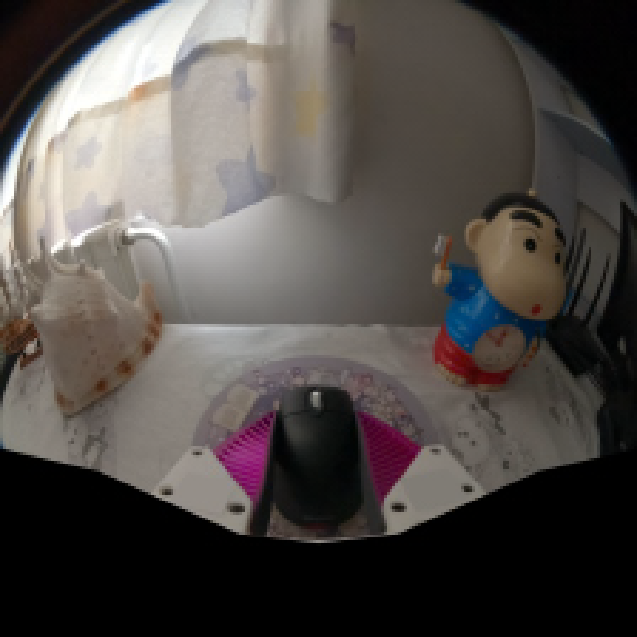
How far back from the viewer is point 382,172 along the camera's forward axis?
0.386 m

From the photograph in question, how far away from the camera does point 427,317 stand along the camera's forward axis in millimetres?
621

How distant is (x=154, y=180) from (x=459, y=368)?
530 mm

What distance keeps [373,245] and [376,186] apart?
12.8 cm

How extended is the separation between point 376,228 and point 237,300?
1.158 ft

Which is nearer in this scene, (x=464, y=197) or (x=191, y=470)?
(x=191, y=470)

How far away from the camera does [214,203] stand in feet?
1.022

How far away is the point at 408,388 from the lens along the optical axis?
247 mm

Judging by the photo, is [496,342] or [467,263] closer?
[496,342]

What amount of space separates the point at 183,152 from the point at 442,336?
16.85 inches

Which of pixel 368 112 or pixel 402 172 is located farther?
pixel 402 172

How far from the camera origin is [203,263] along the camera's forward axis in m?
0.502

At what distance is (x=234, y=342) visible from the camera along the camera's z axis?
289 millimetres

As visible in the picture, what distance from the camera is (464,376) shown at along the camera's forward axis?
247 millimetres

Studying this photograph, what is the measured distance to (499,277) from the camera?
6.86 inches

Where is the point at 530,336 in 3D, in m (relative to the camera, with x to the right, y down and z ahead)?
(0.220, 0.020, 0.186)

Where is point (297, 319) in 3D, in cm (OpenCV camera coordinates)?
(-5.4, 0.6, 62.5)

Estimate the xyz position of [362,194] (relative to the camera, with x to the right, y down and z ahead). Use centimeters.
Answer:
(8.1, -22.7, 41.7)

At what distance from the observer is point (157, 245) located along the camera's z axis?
432 millimetres

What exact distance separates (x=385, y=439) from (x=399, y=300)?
1.672ft

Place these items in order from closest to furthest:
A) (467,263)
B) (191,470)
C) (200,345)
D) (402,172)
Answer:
(191,470), (200,345), (402,172), (467,263)

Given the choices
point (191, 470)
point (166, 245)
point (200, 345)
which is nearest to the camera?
point (191, 470)

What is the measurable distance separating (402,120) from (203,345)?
0.480m
